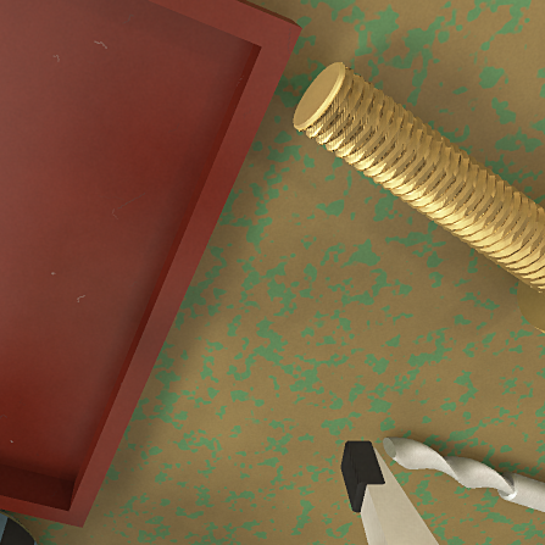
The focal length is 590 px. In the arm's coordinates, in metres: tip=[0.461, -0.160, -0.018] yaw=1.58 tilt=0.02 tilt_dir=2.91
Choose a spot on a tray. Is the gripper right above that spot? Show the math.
Tray: pixel (11, 205)
Where the gripper would land: (154, 360)
Error right in the image: about -0.044 m
Error up in the image: about 0.047 m
Image right, in the arm's axes = (cos(yaw), sin(yaw)) = (cos(1.58), sin(1.58)) = (-0.009, 1.000)
Image up, in the arm's axes = (-sin(yaw), cos(yaw)) = (-1.000, -0.009)
Move = error right * image right + error up * image up = -0.044 * (-0.009, 1.000) + 0.047 * (-1.000, -0.009) = (-0.047, -0.044) m
Target = tip + move = (0.461, -0.160) + (-0.047, -0.044) = (0.414, -0.204) m
Length of the move = sqrt((-0.047)^2 + (-0.044)^2) = 0.064 m
Lined up (within 0.02 m)? 0.064 >= 0.02, so no
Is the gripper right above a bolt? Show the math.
Bolt: pixel (455, 196)
Where the gripper would land: (154, 360)
Error right in the image: about 0.080 m
Error up in the image: about 0.062 m
Image right, in the arm's axes = (cos(yaw), sin(yaw)) = (cos(1.58), sin(1.58)) = (-0.009, 1.000)
Image up, in the arm's axes = (-sin(yaw), cos(yaw)) = (-1.000, -0.009)
Move = error right * image right + error up * image up = 0.080 * (-0.009, 1.000) + 0.062 * (-1.000, -0.009) = (-0.063, 0.079) m
Target = tip + move = (0.461, -0.160) + (-0.063, 0.079) = (0.398, -0.081) m
Length of the move = sqrt((-0.063)^2 + 0.079^2) = 0.101 m
Lined up (within 0.02 m)? 0.101 >= 0.02, so no
